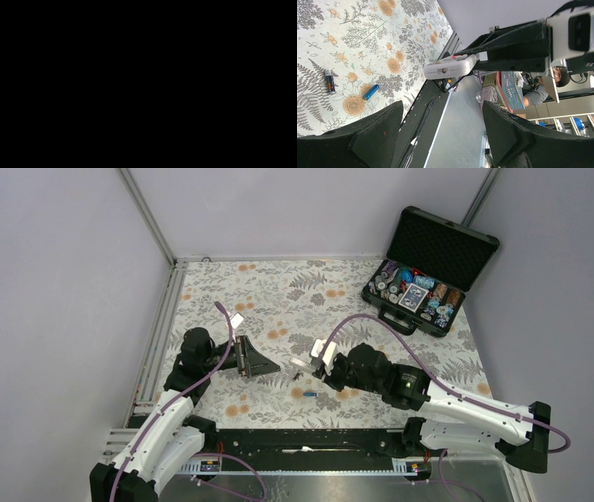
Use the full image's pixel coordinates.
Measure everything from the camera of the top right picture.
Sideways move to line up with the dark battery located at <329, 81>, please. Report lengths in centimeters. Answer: 19.9 centimeters to the left
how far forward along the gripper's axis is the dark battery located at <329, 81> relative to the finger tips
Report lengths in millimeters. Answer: Approx. 89 millimeters
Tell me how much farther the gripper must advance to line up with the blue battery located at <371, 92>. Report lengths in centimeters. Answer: Approx. 11.3 centimeters
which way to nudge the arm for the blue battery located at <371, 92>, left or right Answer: Left
